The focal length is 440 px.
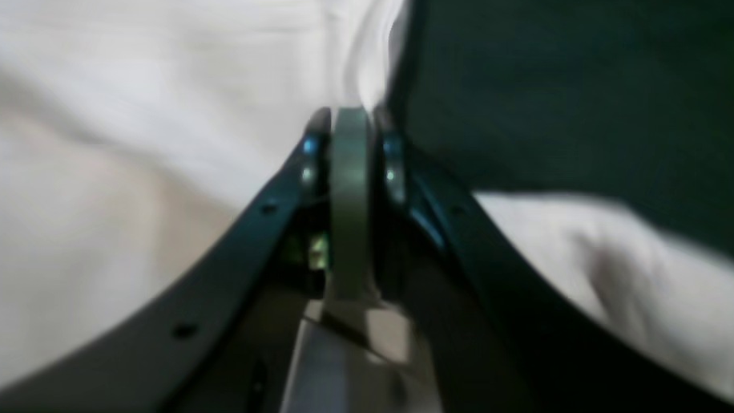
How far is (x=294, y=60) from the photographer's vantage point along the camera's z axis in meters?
0.135

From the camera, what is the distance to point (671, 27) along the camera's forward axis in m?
0.127

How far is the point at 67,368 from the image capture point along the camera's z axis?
51 millimetres

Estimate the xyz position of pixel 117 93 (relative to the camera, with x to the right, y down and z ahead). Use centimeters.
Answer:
(-8.0, -3.6, 13.7)

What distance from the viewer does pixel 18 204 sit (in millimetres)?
143

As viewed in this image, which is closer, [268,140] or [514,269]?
[514,269]

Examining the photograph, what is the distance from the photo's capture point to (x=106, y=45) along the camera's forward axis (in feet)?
0.473

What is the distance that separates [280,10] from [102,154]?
0.237ft

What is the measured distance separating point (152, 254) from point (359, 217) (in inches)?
2.95

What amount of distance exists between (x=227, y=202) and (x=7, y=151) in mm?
82

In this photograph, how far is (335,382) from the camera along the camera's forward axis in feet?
0.426

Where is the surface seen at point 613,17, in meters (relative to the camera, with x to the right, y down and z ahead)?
(0.074, -0.057, 0.129)

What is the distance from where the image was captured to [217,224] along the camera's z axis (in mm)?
131

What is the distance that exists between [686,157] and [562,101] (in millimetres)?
37

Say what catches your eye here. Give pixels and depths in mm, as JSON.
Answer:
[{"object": "T-shirt", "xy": [49, 129], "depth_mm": 140}]

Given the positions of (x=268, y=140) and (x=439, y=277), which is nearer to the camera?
(x=439, y=277)

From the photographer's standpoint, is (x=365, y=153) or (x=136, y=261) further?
(x=136, y=261)

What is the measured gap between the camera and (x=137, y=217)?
5.24 inches
